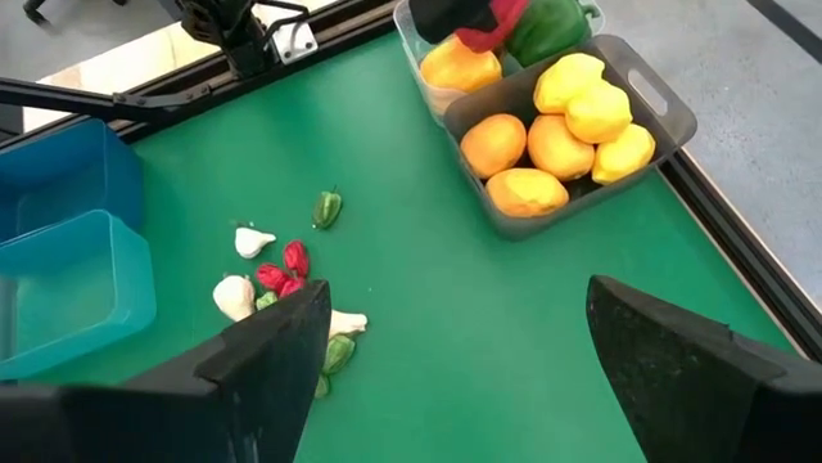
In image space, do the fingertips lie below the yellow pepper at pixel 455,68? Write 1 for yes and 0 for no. 1.
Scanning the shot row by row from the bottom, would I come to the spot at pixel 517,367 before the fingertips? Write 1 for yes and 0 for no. 1.
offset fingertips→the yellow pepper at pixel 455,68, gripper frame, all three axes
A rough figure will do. Right 4 cm, up 6 cm and forward 37 cm.
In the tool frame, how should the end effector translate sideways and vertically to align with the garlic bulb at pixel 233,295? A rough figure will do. Left 19 cm and down 15 cm.
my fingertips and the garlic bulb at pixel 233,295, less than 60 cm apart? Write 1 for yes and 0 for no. 1
